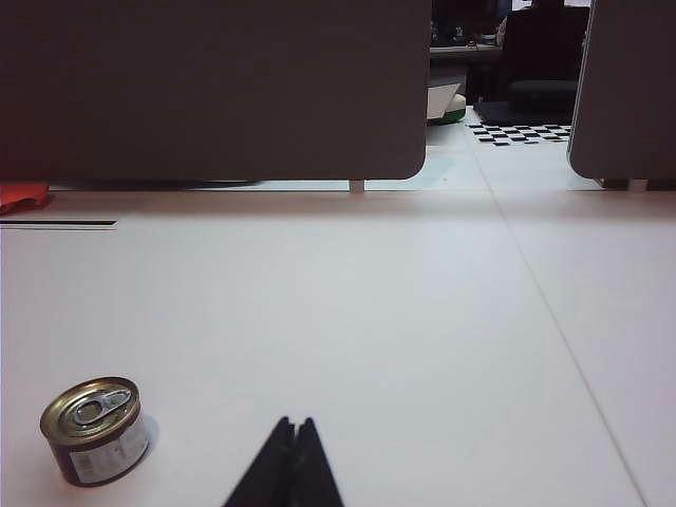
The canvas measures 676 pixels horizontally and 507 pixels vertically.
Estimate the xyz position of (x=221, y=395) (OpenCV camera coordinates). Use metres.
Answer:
(-0.088, 0.103, 0.346)

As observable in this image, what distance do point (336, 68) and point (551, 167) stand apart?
1.338ft

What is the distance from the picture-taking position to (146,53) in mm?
652

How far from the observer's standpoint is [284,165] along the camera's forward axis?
0.715 m

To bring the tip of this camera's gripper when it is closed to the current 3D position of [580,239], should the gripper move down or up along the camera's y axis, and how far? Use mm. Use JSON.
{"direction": "up", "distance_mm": 52}

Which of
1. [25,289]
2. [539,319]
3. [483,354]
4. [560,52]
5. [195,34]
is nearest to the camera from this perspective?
[483,354]

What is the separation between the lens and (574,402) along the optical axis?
0.328 m

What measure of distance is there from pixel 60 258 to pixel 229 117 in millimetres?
287

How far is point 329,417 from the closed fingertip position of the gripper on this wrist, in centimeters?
23.9

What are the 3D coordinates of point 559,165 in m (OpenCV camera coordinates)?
(0.364, -0.147, 0.816)

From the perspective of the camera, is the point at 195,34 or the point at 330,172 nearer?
the point at 195,34

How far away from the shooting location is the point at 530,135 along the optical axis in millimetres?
1009

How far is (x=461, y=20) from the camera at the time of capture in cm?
352.6

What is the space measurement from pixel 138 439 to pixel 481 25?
3842 millimetres

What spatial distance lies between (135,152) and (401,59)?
1.366 feet

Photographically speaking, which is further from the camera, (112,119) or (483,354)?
(112,119)

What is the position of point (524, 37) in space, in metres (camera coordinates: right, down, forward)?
(0.941, -1.120, 2.521)

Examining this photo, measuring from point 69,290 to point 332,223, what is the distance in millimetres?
307

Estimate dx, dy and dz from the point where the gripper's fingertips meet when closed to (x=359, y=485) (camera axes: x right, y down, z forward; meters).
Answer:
(0.018, 0.097, 0.181)

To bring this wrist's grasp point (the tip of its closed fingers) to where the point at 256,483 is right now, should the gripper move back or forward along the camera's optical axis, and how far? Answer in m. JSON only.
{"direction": "back", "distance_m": 0.017}

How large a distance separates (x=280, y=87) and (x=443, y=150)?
1.287ft

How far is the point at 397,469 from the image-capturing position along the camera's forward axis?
0.933 ft

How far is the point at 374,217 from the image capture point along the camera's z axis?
0.641m

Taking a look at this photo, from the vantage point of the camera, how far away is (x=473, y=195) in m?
0.698

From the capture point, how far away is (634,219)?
600 mm

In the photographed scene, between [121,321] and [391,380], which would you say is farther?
[121,321]

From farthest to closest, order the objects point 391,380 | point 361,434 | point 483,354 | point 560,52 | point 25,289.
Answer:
point 560,52 → point 25,289 → point 483,354 → point 391,380 → point 361,434
